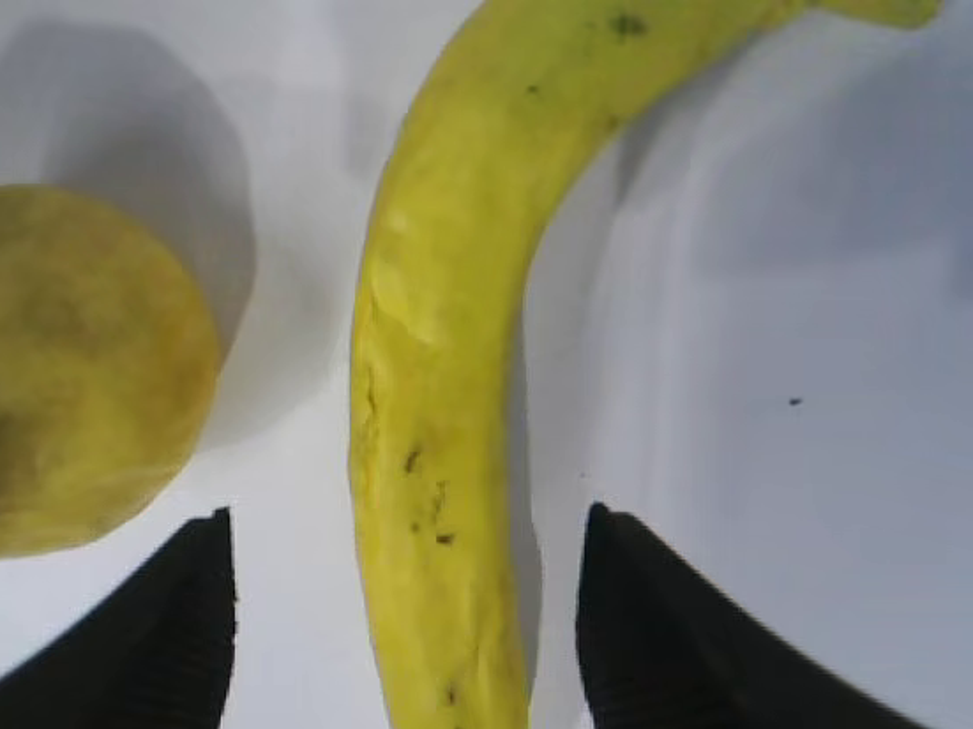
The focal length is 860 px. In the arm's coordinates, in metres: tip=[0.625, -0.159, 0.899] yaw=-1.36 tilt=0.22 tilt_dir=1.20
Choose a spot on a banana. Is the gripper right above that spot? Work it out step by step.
Banana: at (437, 477)
Where the gripper would land: (438, 466)
Error right in the image ≈ 0.000 m
Error up in the image ≈ -0.002 m
Image right, in the arm's axes = (cos(yaw), sin(yaw)) = (cos(-1.36), sin(-1.36)) = (0.209, -0.978)
Image up, in the arm's axes = (-sin(yaw), cos(yaw)) = (0.978, 0.209)
Move = error right × image right + error up × image up = 0.000 × (0.209, -0.978) + (-0.002) × (0.978, 0.209) = (-0.002, 0.000) m
Target = tip + move = (0.625, -0.159) + (-0.002, 0.000) = (0.623, -0.159) m
Length of the move = √((-0.002)² + 0.000²) = 0.002 m
Lined up (within 0.02 m)? 0.002 < 0.02, so yes
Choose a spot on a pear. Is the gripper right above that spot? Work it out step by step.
Pear: at (18, 405)
Where the gripper would land: (438, 466)
Error right in the image ≈ -0.066 m
Error up in the image ≈ 0.016 m
Image right, in the arm's axes = (cos(yaw), sin(yaw)) = (cos(-1.36), sin(-1.36)) = (0.209, -0.978)
Image up, in the arm's axes = (-sin(yaw), cos(yaw)) = (0.978, 0.209)
Move = error right × image right + error up × image up = -0.066 × (0.209, -0.978) + 0.016 × (0.978, 0.209) = (0.002, 0.068) m
Target = tip + move = (0.625, -0.159) + (0.002, 0.068) = (0.627, -0.091) m
Length of the move = √(0.002² + 0.068²) = 0.068 m
Lined up (within 0.02 m)? 0.068 ≥ 0.02, so no
